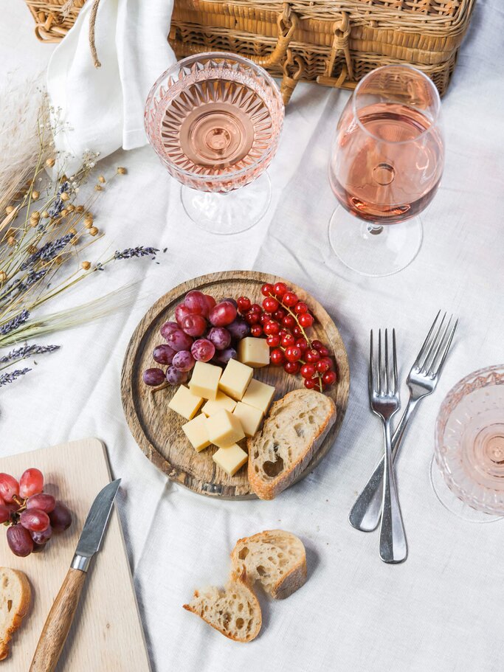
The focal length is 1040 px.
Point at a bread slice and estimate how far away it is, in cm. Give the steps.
Position in the image: (288, 440)
Endpoints: (254, 492), (319, 393)
Size in the image = sqrt((319 - 254)^2 + (492 - 393)^2) = 118 px
Actual size ≈ 9.3 cm
Depth = focal length * actual size / size in the image = 1040 * 9.3 / 118 = 82.0 cm
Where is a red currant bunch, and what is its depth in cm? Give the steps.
Position in the image: (289, 335)
Endpoints: (260, 288), (328, 386)
Size in the image = sqrt((328 - 260)^2 + (386 - 288)^2) = 119 px
Actual size ≈ 9.7 cm
Depth = focal length * actual size / size in the image = 1040 * 9.7 / 119 = 84.8 cm
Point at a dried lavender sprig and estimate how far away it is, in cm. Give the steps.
Position in the image: (48, 251)
Endpoints: (21, 268), (74, 234)
Size in the image = sqrt((74 - 21)^2 + (268 - 234)^2) = 63 px
Actual size ≈ 5.4 cm
Depth = focal length * actual size / size in the image = 1040 * 5.4 / 63 = 89.1 cm
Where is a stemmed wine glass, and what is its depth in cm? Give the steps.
Position in the image: (385, 170)
Endpoints: (367, 274), (401, 65)
Size in the image = sqrt((401 - 367)^2 + (274 - 65)^2) = 212 px
Actual size ≈ 16.1 cm
Depth = focal length * actual size / size in the image = 1040 * 16.1 / 212 = 79.0 cm
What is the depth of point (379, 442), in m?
0.852
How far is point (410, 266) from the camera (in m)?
0.887
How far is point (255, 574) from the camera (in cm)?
81.9
